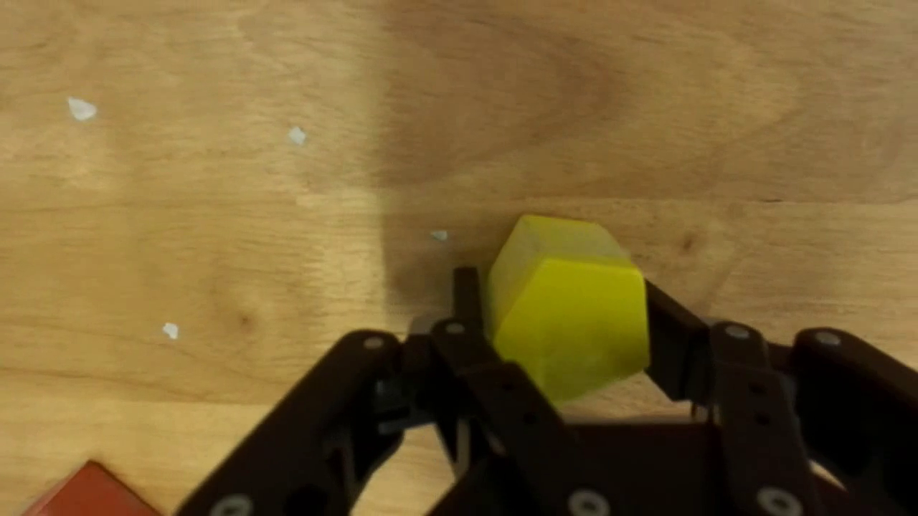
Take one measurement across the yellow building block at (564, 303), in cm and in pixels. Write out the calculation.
Actual span ~ 5.3 cm
Opposite edges: (559, 218), (571, 400)
Apparent span = sqrt((571 - 559)**2 + (400 - 218)**2) = 182 px
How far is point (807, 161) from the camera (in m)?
0.155
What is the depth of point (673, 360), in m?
0.132
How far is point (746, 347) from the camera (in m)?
0.119
